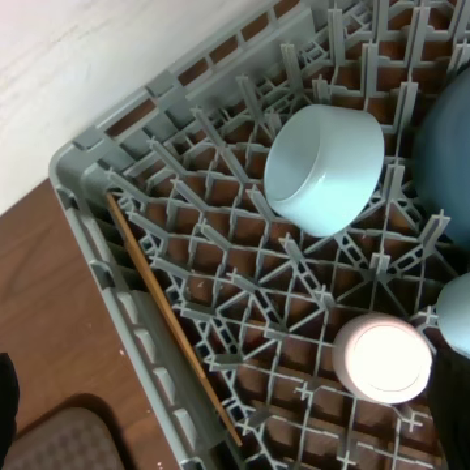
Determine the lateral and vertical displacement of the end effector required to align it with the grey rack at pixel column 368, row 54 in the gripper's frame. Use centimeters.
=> Move the gripper 13.9cm to the right and 6.0cm up.
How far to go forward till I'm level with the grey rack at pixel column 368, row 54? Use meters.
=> Still 0.343m.
